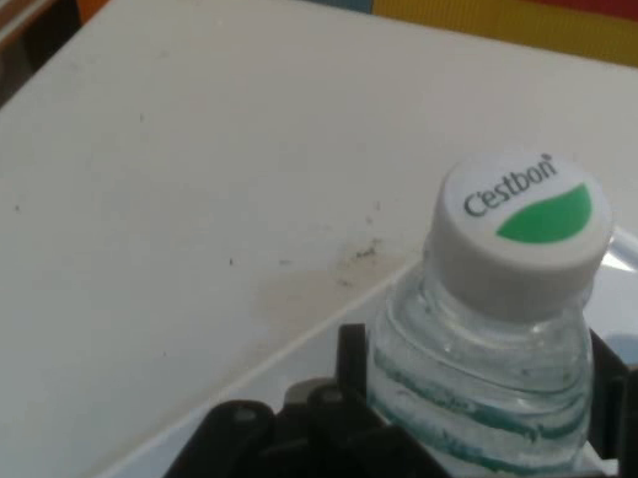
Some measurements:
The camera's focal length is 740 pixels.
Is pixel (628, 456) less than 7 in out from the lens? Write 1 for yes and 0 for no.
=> 1
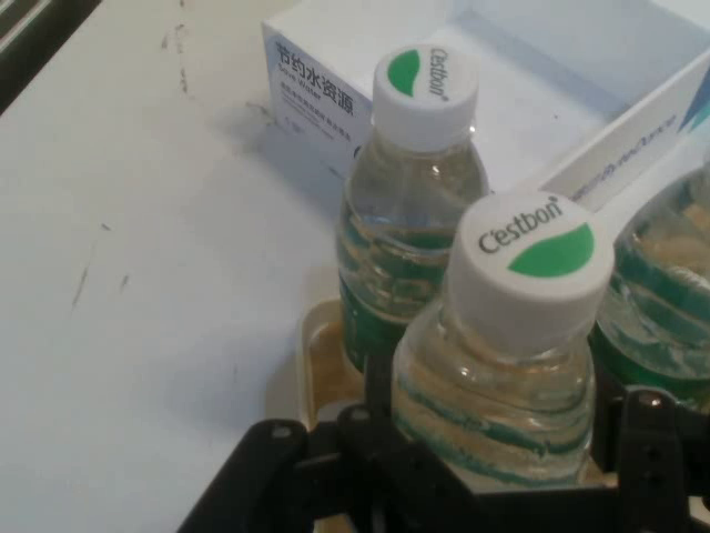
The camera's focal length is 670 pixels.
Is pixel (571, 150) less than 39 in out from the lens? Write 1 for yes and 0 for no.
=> 1
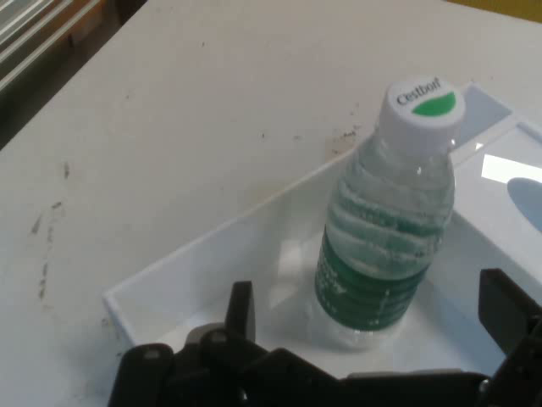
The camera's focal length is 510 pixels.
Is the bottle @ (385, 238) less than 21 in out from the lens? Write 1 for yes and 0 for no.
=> 1
